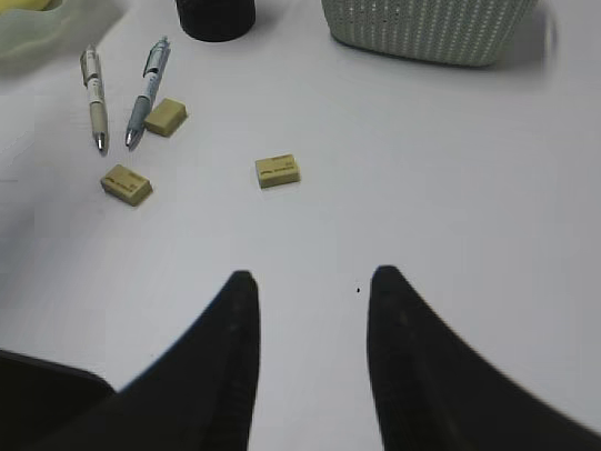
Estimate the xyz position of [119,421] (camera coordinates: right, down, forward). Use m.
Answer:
(-0.022, 0.024, 0.069)

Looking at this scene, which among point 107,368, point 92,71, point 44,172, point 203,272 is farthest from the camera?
point 92,71

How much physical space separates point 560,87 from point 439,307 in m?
0.261

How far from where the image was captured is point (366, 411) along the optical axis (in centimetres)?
32.8

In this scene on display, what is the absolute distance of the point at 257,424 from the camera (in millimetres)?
325

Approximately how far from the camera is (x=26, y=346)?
358mm

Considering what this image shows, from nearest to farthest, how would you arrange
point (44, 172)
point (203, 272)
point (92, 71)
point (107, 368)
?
point (107, 368)
point (203, 272)
point (44, 172)
point (92, 71)

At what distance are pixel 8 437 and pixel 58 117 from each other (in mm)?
263

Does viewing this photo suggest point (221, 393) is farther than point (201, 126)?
No

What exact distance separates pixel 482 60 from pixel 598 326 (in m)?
0.258

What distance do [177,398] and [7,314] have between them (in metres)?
0.346

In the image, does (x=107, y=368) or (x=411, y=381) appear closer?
(x=411, y=381)

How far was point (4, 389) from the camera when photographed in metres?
0.342

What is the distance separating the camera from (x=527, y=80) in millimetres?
493

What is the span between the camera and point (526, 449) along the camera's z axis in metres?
0.061

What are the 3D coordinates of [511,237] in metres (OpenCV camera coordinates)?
(0.154, 0.008, 0.394)

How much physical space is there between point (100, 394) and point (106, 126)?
0.229m

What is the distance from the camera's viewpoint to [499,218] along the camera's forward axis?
404mm

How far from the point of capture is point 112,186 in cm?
41.7

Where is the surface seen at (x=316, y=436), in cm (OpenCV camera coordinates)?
(0.9, 12.1, 32.1)

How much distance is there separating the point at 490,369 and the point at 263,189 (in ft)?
1.156

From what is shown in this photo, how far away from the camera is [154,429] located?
67 mm

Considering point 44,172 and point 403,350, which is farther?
point 44,172
